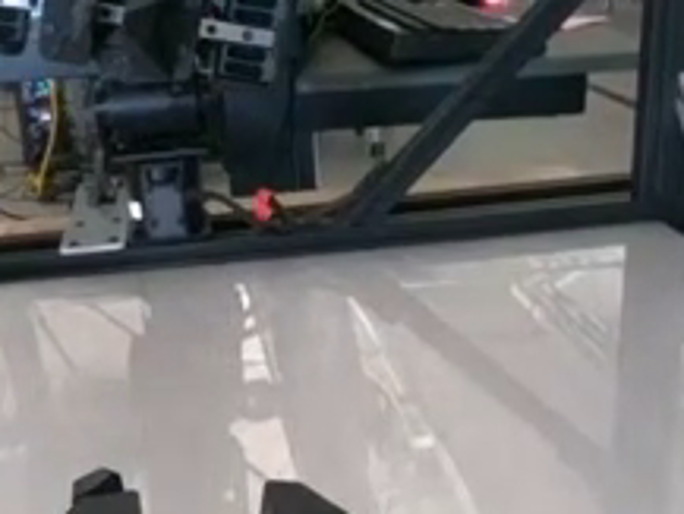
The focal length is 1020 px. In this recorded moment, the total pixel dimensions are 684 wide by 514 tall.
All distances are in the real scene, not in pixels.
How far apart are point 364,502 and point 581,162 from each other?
39.0 centimetres

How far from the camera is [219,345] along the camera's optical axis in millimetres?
515

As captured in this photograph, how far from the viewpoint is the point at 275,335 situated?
0.52m

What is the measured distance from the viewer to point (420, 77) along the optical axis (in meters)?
0.77

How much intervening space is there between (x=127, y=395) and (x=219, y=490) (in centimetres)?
9.0

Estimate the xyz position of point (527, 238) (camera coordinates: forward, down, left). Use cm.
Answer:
(61.3, -0.9, -9.9)

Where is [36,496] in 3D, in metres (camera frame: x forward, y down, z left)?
(0.403, 0.099, 0.126)

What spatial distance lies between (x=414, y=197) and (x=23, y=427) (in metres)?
0.31

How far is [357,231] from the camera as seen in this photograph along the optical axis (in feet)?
2.03

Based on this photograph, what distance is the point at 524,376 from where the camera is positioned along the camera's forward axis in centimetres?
47.6

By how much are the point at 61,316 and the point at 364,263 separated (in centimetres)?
17.2

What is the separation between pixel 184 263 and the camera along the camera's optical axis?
60.7 cm

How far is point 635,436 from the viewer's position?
17.02 inches

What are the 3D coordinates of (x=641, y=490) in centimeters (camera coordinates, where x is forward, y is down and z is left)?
(40.0, 8.6, -10.6)

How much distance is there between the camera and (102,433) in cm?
44.5

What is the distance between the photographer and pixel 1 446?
0.44 m
